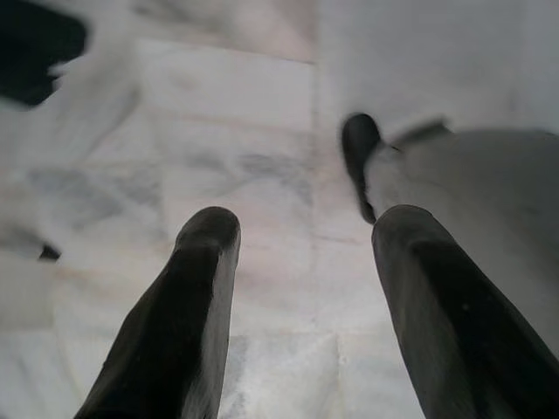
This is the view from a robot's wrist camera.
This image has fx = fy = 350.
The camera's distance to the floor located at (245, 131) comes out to 590 millimetres.
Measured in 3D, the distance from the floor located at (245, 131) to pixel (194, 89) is 110 millimetres.
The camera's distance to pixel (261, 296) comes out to 652 millimetres.
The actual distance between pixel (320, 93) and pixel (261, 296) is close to 372 millimetres.
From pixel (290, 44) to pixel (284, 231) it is 307 millimetres.
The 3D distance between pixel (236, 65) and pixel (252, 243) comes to 302 millimetres.
